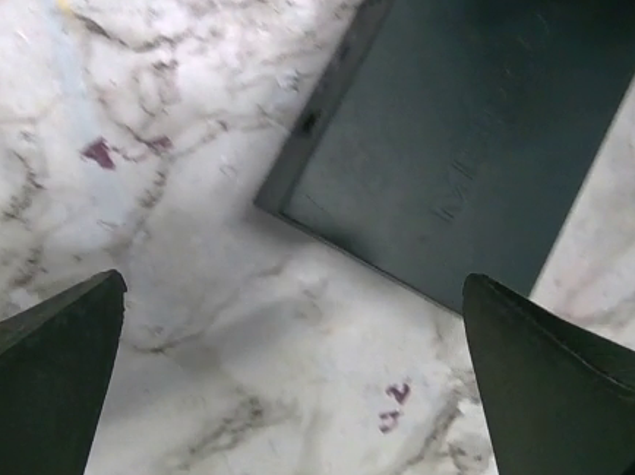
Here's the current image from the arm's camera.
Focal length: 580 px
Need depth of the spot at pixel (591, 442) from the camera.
8.2 cm.
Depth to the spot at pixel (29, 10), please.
14.9 cm.
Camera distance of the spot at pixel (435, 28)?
17.0 cm.
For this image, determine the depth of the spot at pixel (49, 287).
16.2 cm.
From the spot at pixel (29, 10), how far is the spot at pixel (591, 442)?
16.0 cm.
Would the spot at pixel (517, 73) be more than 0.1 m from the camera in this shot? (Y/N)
Y.
